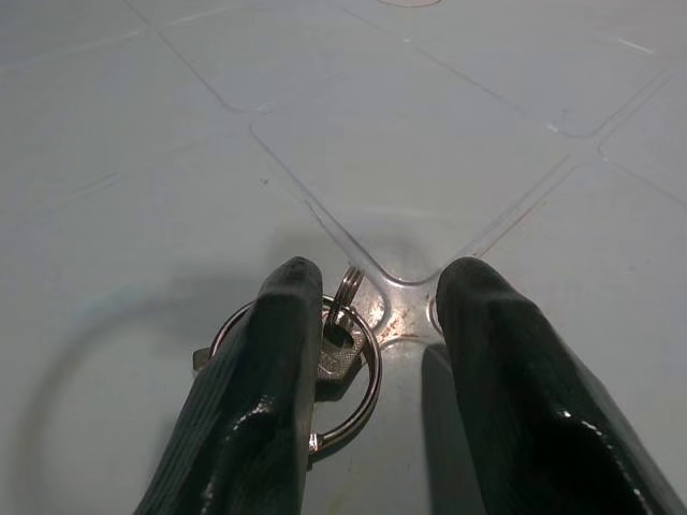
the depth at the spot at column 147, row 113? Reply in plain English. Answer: From where the picture was taken, the spot at column 147, row 113 is about 18.6 cm away.
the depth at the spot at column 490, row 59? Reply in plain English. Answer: From where the picture was taken, the spot at column 490, row 59 is about 22.7 cm away.
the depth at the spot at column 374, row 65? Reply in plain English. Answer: From where the picture was taken, the spot at column 374, row 65 is about 21.8 cm away.
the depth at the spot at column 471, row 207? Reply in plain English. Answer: From where the picture was taken, the spot at column 471, row 207 is about 14.8 cm away.
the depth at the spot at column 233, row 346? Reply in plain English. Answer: From where the picture was taken, the spot at column 233, row 346 is about 7.0 cm away.
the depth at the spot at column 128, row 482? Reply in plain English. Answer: From where the picture was taken, the spot at column 128, row 482 is about 9.1 cm away.
